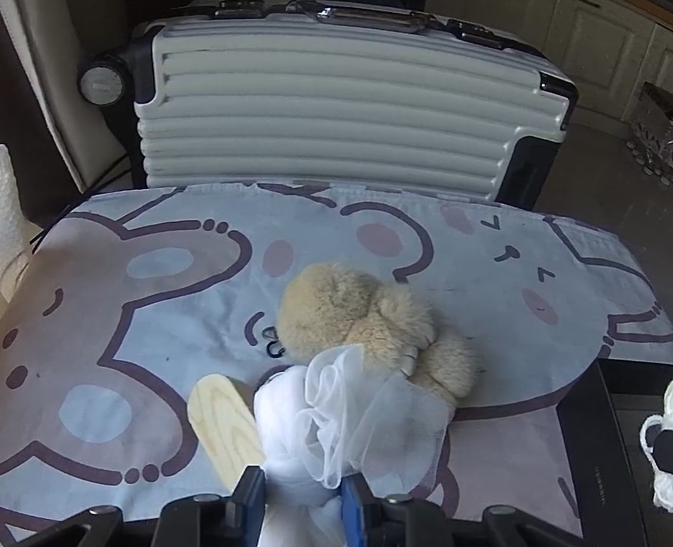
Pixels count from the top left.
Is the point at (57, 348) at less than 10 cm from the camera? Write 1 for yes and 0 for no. 0
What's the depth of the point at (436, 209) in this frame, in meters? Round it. 0.52
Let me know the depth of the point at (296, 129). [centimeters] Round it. 49
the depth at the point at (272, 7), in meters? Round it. 0.49
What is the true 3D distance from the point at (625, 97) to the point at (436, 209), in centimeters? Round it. 121
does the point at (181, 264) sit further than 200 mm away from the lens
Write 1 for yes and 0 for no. 1
